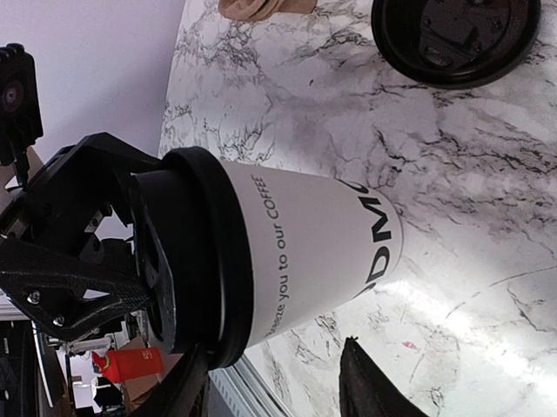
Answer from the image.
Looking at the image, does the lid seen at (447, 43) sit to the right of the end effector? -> yes
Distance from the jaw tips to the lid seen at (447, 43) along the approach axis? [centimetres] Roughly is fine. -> Around 8cm forward.
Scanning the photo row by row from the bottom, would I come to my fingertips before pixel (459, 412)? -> No.
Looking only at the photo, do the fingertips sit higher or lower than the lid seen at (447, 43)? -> The fingertips are lower in the photo.
